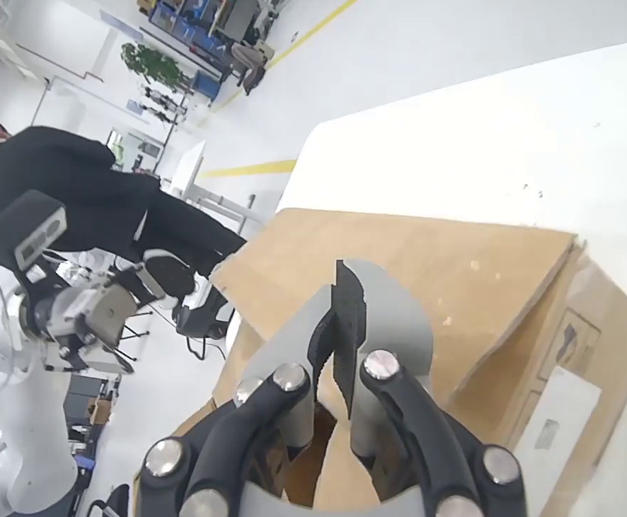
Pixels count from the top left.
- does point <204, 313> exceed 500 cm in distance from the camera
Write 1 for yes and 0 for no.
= 0
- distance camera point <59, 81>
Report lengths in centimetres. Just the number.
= 628.7
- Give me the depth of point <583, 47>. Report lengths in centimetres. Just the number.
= 98.6
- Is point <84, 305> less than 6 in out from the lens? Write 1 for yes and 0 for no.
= 0
